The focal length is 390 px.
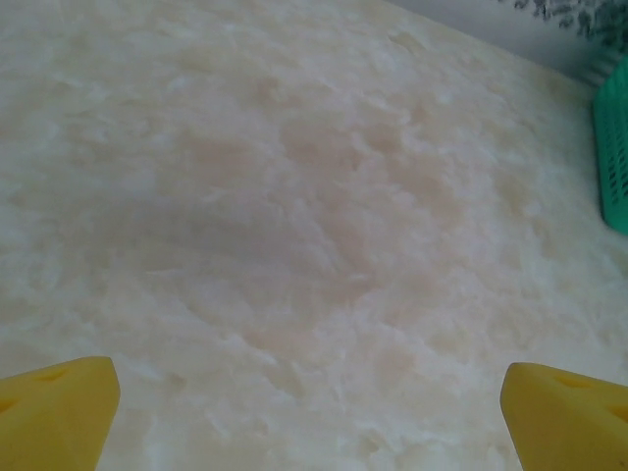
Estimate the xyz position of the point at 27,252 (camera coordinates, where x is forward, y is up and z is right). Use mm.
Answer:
(227, -8, -166)

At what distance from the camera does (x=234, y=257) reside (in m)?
0.259

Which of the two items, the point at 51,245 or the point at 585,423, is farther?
the point at 51,245

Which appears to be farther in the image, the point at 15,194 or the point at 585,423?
the point at 15,194

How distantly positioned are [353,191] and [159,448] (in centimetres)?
21.6

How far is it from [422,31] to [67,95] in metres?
0.357

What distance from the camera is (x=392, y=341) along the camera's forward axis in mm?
265

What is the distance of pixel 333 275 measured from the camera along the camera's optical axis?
0.898 feet

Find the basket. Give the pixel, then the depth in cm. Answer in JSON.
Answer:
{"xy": [613, 158], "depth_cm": 38.0}

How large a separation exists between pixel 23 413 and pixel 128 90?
281mm

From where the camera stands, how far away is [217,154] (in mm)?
289

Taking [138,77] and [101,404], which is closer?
[101,404]

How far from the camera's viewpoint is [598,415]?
0.217 feet

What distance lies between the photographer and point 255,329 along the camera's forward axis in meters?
0.244

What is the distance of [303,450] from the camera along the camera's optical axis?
0.222m

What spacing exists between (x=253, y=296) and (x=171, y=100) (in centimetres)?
16.8

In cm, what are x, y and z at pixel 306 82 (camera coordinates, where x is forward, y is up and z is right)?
(34.4, 13.9, -0.1)

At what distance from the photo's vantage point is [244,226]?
10.67 inches
